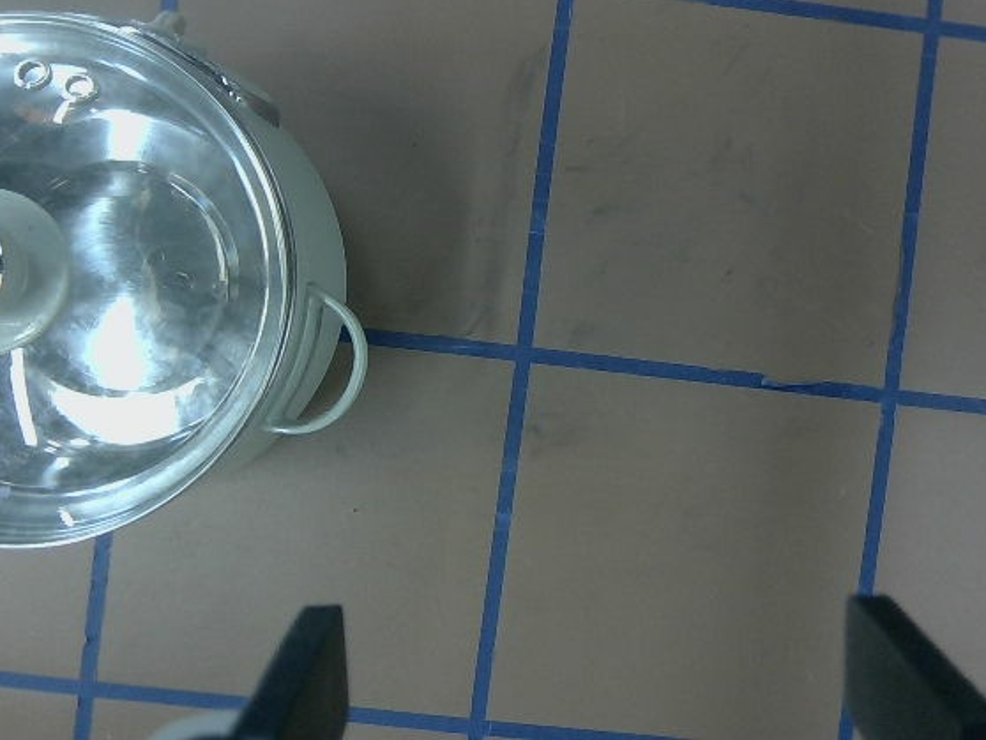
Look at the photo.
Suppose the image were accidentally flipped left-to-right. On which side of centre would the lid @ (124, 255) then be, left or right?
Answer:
Right
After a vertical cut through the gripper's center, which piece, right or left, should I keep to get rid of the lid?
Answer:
Right
